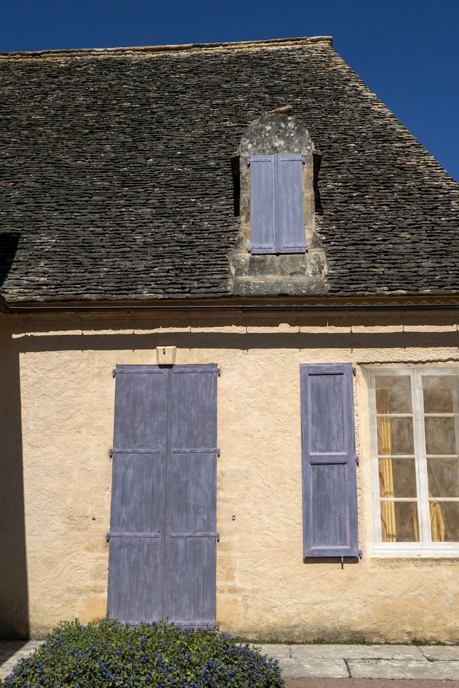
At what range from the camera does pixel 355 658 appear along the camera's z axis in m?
6.12

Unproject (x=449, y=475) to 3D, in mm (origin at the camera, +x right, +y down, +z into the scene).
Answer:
(2152, 1284, 7017)

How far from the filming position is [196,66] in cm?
1124

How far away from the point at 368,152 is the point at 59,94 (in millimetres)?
4971

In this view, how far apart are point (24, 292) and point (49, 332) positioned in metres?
0.49

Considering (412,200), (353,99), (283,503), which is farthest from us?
(353,99)

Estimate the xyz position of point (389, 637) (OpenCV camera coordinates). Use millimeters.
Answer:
(1469, 2695, 6665)

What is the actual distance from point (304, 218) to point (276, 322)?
1301 millimetres

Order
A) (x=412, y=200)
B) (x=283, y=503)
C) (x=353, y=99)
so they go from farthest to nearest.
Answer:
(x=353, y=99)
(x=412, y=200)
(x=283, y=503)

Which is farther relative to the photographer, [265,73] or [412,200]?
[265,73]

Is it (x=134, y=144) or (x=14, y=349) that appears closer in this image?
(x=14, y=349)

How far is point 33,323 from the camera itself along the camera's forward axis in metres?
7.42

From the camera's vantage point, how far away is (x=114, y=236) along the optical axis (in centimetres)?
807

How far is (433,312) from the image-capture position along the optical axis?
714 cm

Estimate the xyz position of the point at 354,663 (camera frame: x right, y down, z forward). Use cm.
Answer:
(103, 263, 599)

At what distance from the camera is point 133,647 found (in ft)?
16.9

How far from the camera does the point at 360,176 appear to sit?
8.63 metres

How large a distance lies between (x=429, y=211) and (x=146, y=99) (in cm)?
482

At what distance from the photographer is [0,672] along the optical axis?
5806mm

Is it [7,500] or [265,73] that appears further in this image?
[265,73]

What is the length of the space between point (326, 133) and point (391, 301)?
3.25 metres

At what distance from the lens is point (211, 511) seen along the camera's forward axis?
6938 mm

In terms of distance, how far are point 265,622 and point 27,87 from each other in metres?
8.64
